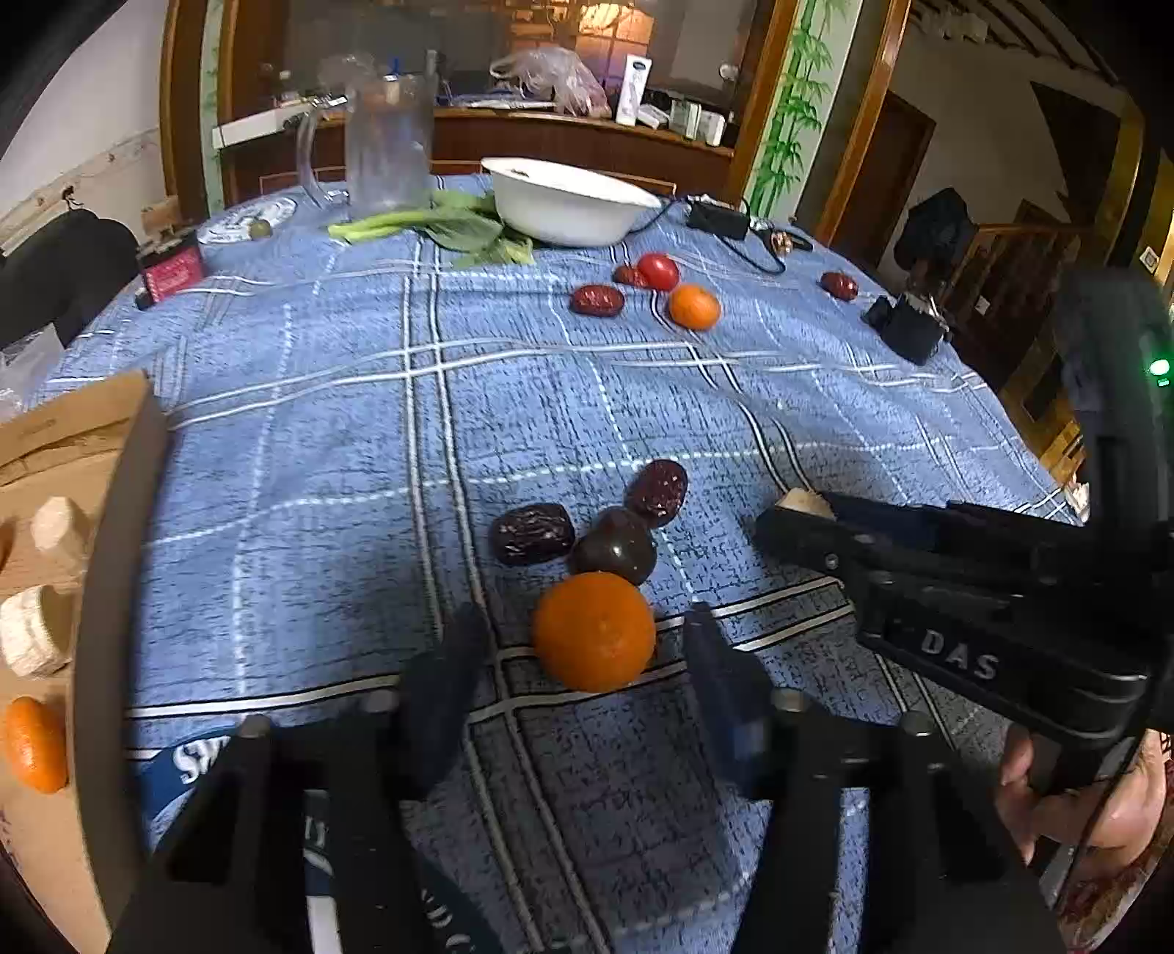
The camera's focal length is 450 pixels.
**Question:** If paint floods the photo upward from the bottom, does the red date at (x=658, y=488) stay clear of it longer than the red fruit at (x=658, y=269)?
**Answer:** no

**Question:** To touch the red fruit at (x=658, y=269), would the camera have to travel farther than the red date at (x=658, y=488) is from it?
**Answer:** yes

**Question:** A robot ignoring depth compares the image sizes of the red fruit at (x=658, y=269) and the red date at (x=658, y=488). Would it underestimate or overestimate the true size of the red fruit at (x=658, y=269) relative to the red date at (x=658, y=488)?
**Answer:** underestimate

